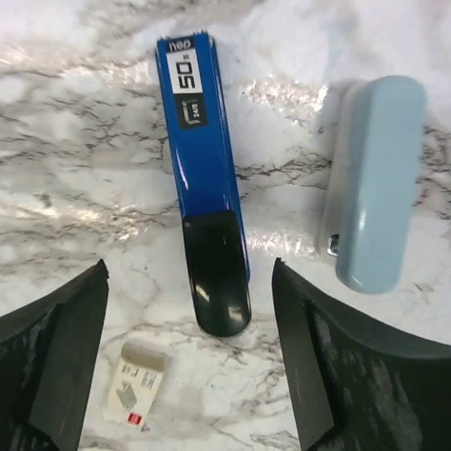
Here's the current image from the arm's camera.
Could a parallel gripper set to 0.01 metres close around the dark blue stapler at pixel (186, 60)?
No
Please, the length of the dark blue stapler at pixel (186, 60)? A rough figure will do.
About 0.14 metres
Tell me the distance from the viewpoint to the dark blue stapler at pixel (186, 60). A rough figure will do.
About 0.17 metres
